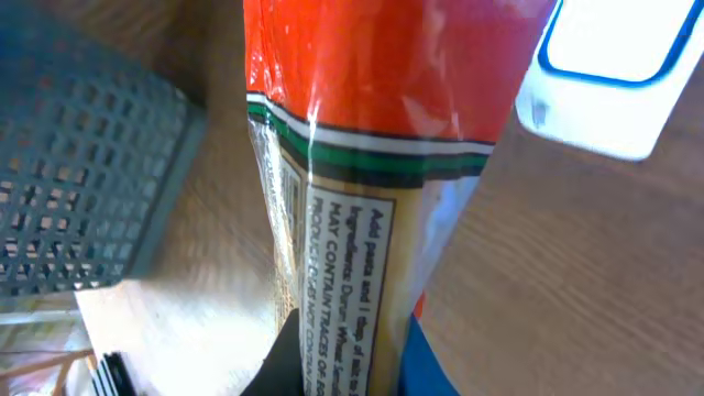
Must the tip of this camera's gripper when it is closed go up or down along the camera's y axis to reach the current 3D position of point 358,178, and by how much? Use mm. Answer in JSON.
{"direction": "up", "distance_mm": 38}

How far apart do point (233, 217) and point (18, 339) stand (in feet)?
7.53

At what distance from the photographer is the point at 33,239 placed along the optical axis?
46.5 cm

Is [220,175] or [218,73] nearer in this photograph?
[220,175]

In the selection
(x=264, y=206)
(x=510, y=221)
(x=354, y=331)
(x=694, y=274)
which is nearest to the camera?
(x=354, y=331)

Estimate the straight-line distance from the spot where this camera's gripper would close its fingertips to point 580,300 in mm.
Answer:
233

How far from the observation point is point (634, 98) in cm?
20.8

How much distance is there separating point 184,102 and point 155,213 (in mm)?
187

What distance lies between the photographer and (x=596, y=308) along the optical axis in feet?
0.81

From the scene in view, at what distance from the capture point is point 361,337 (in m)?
0.06

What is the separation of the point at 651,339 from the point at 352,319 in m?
0.26

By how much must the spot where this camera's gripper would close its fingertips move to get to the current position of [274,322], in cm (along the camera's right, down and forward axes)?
(-8.7, 11.3, 32.4)

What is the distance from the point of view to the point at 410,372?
0.208 ft

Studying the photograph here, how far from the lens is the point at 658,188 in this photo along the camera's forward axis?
0.790 ft

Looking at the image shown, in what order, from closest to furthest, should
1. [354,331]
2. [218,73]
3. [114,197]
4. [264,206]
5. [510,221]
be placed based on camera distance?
[354,331]
[510,221]
[264,206]
[114,197]
[218,73]

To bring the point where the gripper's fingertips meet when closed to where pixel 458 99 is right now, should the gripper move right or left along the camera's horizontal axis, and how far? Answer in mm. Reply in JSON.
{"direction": "right", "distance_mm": 19}

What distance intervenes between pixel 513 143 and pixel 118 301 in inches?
27.77

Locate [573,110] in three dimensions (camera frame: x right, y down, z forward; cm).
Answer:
(15.4, -5.9, 24.2)

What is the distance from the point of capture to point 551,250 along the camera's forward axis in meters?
0.27

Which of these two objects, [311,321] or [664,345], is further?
[664,345]

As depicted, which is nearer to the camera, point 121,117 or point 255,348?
point 255,348

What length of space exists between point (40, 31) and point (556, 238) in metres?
0.57

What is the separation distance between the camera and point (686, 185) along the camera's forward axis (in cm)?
23.3

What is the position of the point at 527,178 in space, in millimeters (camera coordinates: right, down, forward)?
(146, -15, 290)

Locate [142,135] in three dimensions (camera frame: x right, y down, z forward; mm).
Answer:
(-305, -90, 524)

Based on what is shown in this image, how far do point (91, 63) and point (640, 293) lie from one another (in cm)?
61.1

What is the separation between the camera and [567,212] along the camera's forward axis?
269 mm
